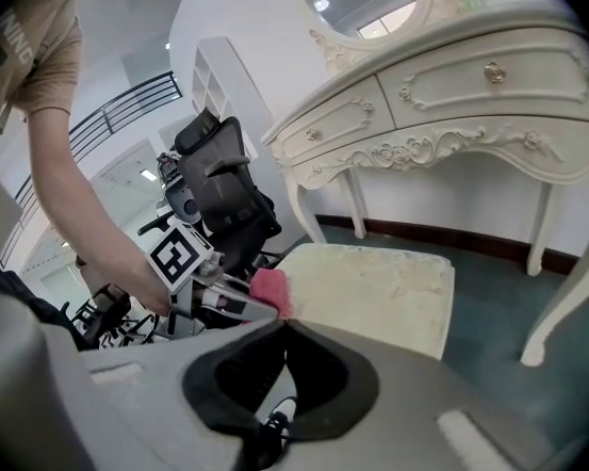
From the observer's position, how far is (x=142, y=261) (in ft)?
0.525

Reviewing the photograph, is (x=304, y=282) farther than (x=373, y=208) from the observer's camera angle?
No

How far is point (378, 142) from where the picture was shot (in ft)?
1.029

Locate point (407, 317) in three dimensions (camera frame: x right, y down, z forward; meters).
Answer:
(0.139, 0.098, 0.161)

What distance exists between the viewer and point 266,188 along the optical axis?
4.058 ft

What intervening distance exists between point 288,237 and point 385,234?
2.546ft

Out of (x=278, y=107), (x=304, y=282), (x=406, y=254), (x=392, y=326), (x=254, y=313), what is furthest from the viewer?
(x=278, y=107)

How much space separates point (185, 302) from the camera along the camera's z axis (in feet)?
0.524

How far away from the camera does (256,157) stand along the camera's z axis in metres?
1.153

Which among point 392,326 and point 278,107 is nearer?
point 392,326

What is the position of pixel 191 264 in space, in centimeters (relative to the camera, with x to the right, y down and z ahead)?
(-12.1, 3.4, 16.7)

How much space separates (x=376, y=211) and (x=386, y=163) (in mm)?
686

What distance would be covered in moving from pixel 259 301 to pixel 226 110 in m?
1.498

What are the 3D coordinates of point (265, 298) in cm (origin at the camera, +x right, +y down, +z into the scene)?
(-4.3, 9.5, 22.9)

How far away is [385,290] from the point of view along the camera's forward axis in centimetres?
20.7

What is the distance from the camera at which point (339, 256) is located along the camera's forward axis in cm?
32.0

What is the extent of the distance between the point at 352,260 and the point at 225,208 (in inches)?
34.50

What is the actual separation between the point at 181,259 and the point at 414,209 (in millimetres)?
966

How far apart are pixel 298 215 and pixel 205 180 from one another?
661 mm

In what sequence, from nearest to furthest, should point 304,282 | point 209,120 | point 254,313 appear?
point 254,313 → point 304,282 → point 209,120

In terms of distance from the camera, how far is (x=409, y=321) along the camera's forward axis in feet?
0.510

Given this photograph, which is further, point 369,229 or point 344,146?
point 369,229

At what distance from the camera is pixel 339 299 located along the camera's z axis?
23.2 cm
